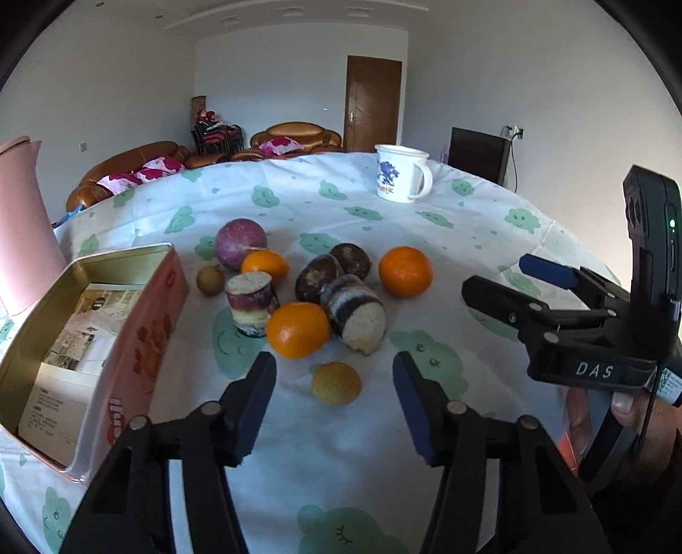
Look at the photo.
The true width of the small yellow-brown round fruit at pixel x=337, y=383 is 2.8 cm.
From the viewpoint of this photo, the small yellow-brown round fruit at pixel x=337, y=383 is 13.3 cm away.
